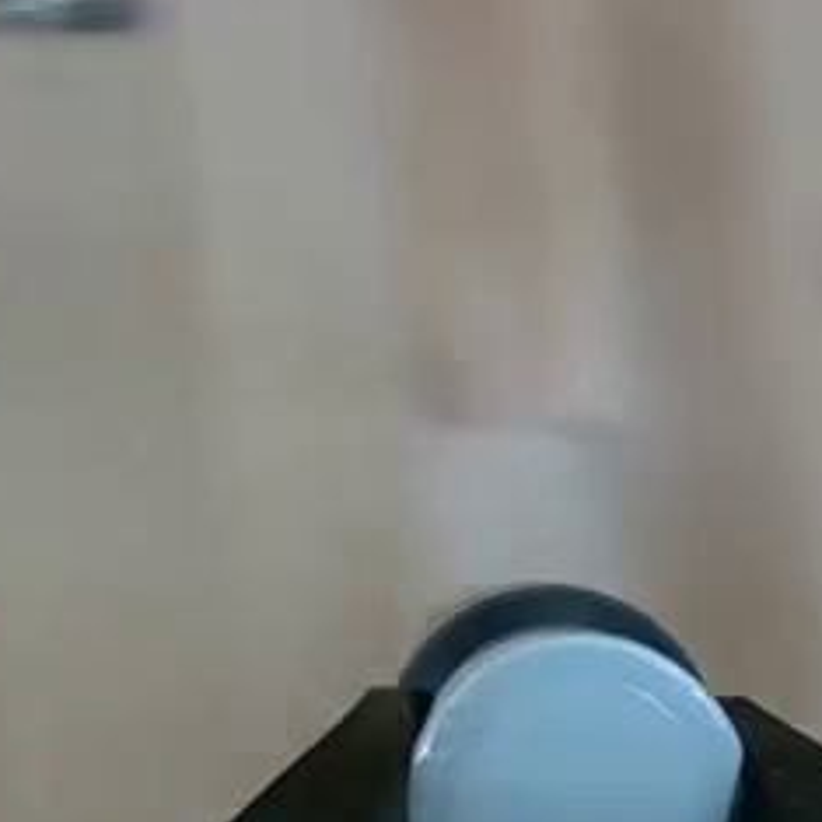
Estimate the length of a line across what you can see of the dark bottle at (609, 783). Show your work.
Actual span ≈ 2.6 cm
Edges: (407, 783), (739, 783)
Span in pixels = 739 - 407 = 332 px
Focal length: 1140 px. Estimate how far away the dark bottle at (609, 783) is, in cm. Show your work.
Distance = focal length × actual span / span in pixels = 1140 × 2.6 / 332 = 8.9 cm
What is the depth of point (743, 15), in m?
0.252
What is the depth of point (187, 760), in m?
0.227
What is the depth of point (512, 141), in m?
0.243
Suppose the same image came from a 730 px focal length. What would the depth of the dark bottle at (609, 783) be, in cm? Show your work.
Distance = focal length × actual span / span in pixels = 730 × 2.6 / 332 = 5.7 cm
